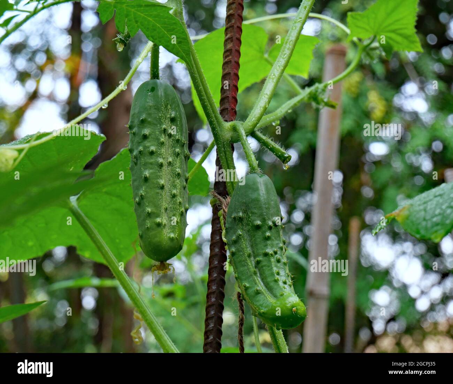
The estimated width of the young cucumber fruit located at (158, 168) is 3.3 cm.
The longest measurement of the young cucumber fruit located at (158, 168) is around 10.9 cm.
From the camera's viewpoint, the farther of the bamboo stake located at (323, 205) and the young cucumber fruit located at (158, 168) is the bamboo stake.
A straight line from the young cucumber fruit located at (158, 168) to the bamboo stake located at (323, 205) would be 37.0 cm long.
